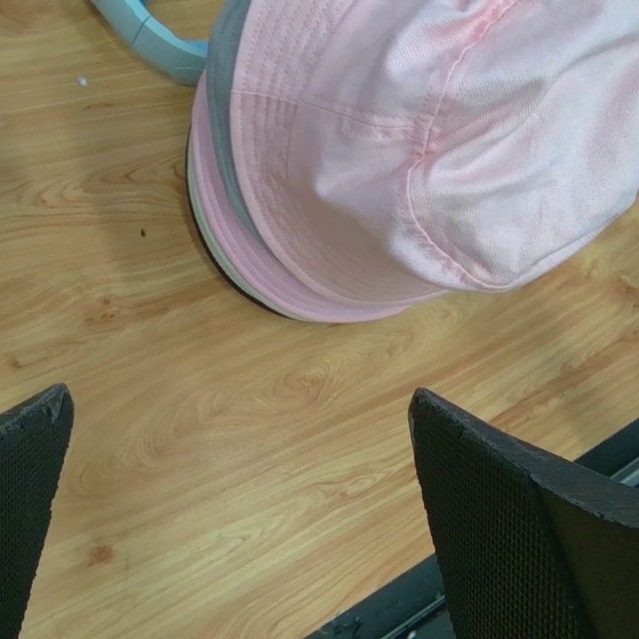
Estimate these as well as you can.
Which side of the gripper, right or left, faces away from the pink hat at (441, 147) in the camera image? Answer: Left.
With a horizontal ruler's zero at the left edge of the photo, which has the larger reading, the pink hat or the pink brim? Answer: The pink hat.
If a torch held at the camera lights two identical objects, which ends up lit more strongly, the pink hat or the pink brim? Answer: The pink hat.
